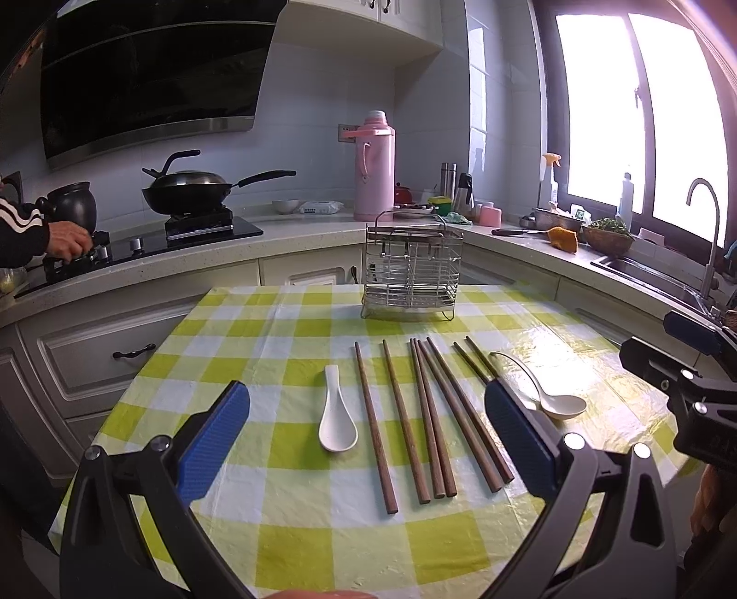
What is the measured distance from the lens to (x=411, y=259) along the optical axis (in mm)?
428

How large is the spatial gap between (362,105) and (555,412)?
4.714ft

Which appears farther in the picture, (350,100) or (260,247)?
(350,100)

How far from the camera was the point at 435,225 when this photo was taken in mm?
881

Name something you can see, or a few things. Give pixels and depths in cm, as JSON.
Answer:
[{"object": "white spoon", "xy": [335, 415], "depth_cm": 26.8}, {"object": "white ladle", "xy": [548, 396], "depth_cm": 28.3}]

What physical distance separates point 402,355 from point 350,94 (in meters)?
1.297

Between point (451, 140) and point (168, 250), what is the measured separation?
109.5 cm

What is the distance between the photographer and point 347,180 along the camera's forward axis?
4.204 ft

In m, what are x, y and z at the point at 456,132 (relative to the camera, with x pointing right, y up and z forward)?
(0.367, 0.700, 0.978)

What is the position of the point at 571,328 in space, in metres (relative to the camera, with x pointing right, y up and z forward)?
(0.405, -0.051, 0.456)

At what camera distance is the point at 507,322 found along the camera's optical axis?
0.479 meters

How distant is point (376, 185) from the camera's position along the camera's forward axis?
0.821 m

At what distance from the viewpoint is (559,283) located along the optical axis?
0.604 metres

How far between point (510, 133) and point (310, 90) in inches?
37.59

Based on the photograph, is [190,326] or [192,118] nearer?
[190,326]

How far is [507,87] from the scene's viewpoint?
3.113 ft

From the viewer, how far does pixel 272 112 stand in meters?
0.959

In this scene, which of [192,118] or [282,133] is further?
[282,133]
